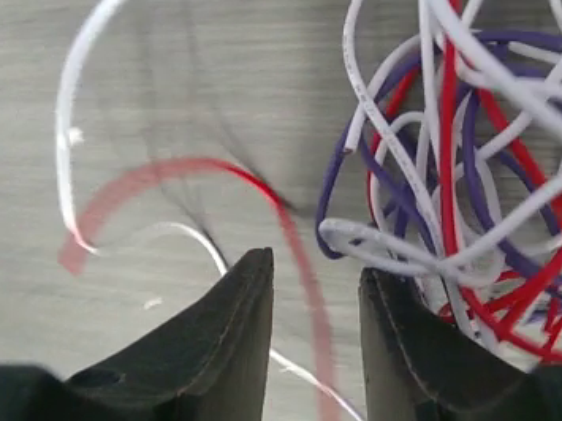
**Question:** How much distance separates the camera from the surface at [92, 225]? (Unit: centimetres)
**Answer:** 19.7 centimetres from the camera.

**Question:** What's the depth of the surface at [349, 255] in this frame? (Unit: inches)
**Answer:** The surface at [349, 255] sits about 6.1 inches away.

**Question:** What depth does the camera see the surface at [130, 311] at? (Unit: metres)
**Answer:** About 0.217 metres.

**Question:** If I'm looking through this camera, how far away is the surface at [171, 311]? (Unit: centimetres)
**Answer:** I'd say 20.7 centimetres.

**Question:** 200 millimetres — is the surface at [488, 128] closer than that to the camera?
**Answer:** Yes

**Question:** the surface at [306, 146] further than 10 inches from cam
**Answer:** No

